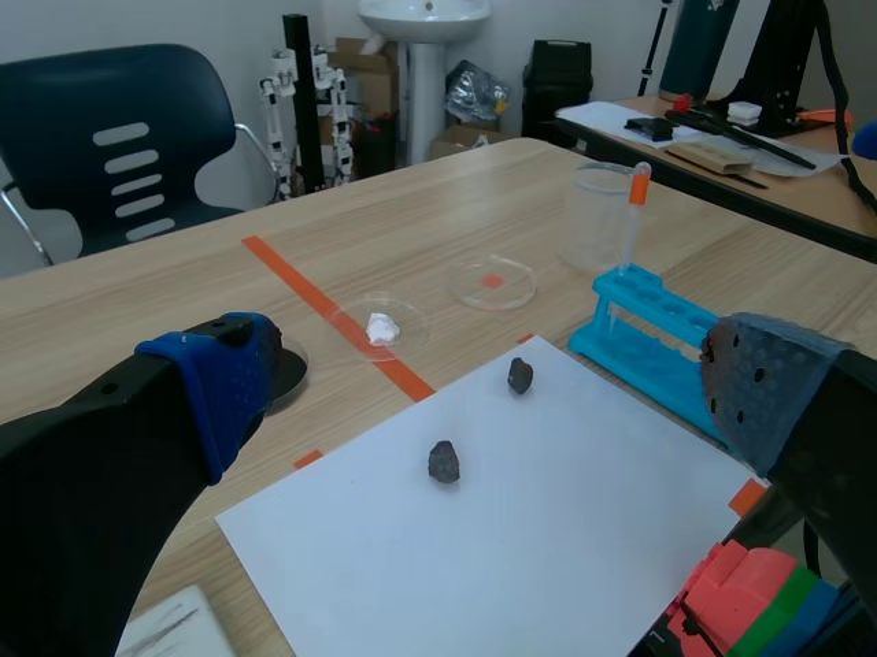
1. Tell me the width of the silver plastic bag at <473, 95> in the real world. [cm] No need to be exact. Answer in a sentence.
Width-wise, the silver plastic bag at <473, 95> comes in at 26 cm.
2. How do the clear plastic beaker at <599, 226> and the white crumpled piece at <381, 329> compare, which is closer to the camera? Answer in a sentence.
Looking at the clear plastic beaker at <599, 226> and the white crumpled piece at <381, 329>, what sits nearer the lens is the white crumpled piece.
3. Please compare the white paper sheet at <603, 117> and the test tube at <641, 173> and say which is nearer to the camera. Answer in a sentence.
Looking at the white paper sheet at <603, 117> and the test tube at <641, 173>, what sits nearer the lens is the test tube.
